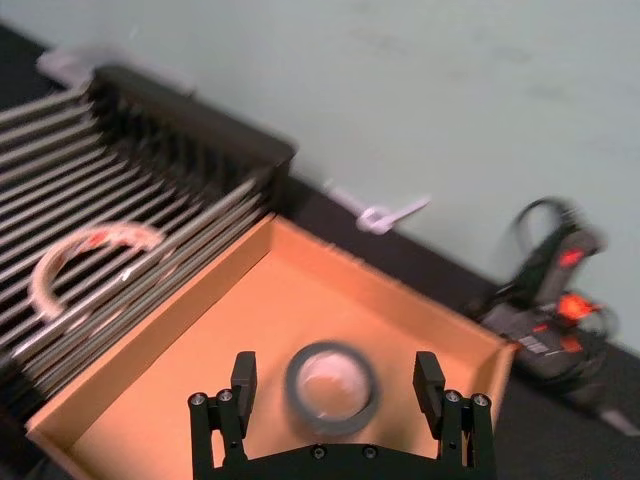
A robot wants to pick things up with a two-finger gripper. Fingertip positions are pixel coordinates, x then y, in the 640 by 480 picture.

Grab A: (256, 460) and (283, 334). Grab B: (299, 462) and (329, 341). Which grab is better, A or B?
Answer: B

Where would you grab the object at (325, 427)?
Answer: [[269, 375], [388, 421]]

